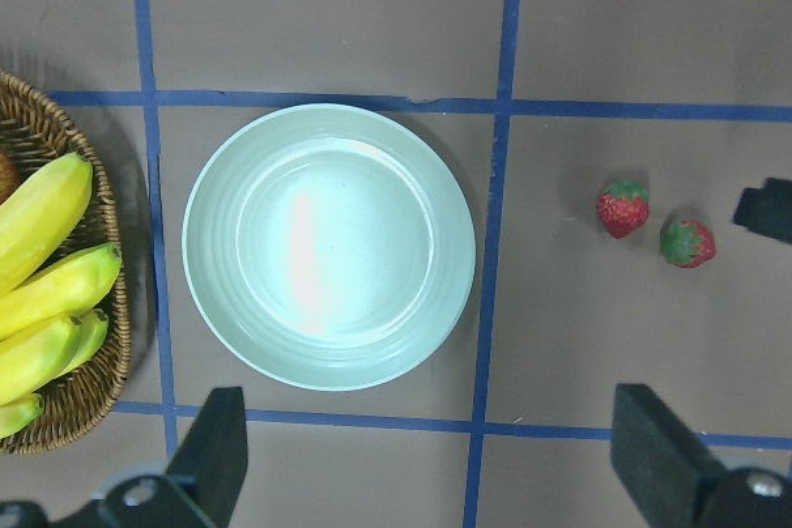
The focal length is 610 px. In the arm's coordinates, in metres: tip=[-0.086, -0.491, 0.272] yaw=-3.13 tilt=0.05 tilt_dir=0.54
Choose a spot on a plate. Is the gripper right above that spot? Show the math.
Plate: at (328, 235)
Spot straight below the gripper: (427, 218)
Error right in the picture ~ -0.068 m
Error up in the picture ~ -0.012 m
Picture right, in the arm's axes = (cos(yaw), sin(yaw)) = (cos(-3.13), sin(-3.13)) = (-1.000, -0.012)
Picture up, in the arm's axes = (-sin(yaw), cos(yaw)) = (0.012, -1.000)
Move = error right * picture right + error up * picture up = -0.068 * (-1.000, -0.012) + (-0.012) * (0.012, -1.000) = (0.068, 0.013) m
New position = tip + move = (-0.086, -0.491) + (0.068, 0.013) = (-0.018, -0.478) m
Length of the move = sqrt(0.068**2 + 0.013**2) = 0.069 m
Lined up (within 0.02 m)? 0.069 >= 0.02, so no
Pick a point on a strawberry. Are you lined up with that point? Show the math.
Strawberry: at (625, 200)
Spot straight below the gripper: (427, 218)
Error right in the picture ~ 0.125 m
Error up in the picture ~ 0.014 m
Picture right, in the arm's axes = (cos(yaw), sin(yaw)) = (cos(-3.13), sin(-3.13)) = (-1.000, -0.012)
Picture up, in the arm's axes = (-sin(yaw), cos(yaw)) = (0.012, -1.000)
Move = error right * picture right + error up * picture up = 0.125 * (-1.000, -0.012) + 0.014 * (0.012, -1.000) = (-0.125, -0.015) m
New position = tip + move = (-0.086, -0.491) + (-0.125, -0.015) = (-0.211, -0.506) m
Length of the move = sqrt((-0.125)**2 + (-0.015)**2) = 0.126 m
Lined up (within 0.02 m)? 0.126 >= 0.02, so no
